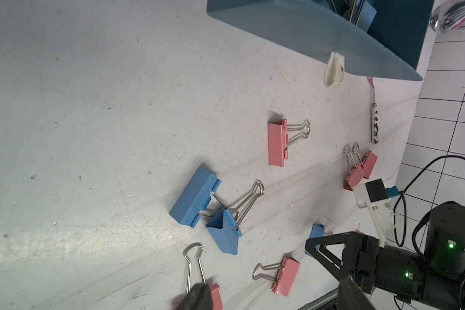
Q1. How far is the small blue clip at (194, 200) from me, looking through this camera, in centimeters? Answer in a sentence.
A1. Seen from the camera, the small blue clip at (194, 200) lies at a depth of 22.9 centimeters.

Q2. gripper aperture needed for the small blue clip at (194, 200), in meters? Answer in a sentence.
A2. Width-wise, the small blue clip at (194, 200) comes in at 0.027 meters.

